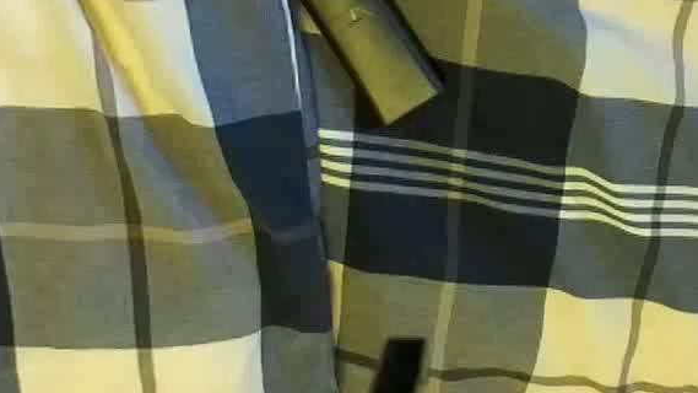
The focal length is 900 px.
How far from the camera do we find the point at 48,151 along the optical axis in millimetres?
570

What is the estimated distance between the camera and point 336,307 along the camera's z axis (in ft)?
2.14

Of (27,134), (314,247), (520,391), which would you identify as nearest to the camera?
(27,134)

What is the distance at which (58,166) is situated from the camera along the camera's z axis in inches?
22.58

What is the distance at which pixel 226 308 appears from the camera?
0.61 m

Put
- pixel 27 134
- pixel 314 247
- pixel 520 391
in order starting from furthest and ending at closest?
1. pixel 520 391
2. pixel 314 247
3. pixel 27 134

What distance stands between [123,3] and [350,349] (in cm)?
28.2

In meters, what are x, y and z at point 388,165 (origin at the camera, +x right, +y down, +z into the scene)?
(0.028, -0.021, 0.623)

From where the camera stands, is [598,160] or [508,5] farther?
[598,160]

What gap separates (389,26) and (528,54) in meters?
0.09

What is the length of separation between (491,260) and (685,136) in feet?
0.54

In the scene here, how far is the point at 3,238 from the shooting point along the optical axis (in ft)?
1.92

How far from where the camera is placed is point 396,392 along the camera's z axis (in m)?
0.13

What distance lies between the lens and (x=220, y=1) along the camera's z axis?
55.0cm

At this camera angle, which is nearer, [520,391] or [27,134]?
[27,134]

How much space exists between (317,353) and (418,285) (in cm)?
8.7

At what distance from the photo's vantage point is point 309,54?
0.60 meters

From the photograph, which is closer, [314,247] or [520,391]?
[314,247]

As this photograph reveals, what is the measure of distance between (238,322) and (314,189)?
0.10 m

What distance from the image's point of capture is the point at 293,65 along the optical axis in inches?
22.91

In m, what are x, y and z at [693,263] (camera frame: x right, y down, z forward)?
(0.261, 0.050, 0.652)

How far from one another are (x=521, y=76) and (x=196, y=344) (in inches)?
11.00

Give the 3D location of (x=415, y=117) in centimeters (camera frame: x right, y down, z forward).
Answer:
(4.6, -5.3, 61.5)
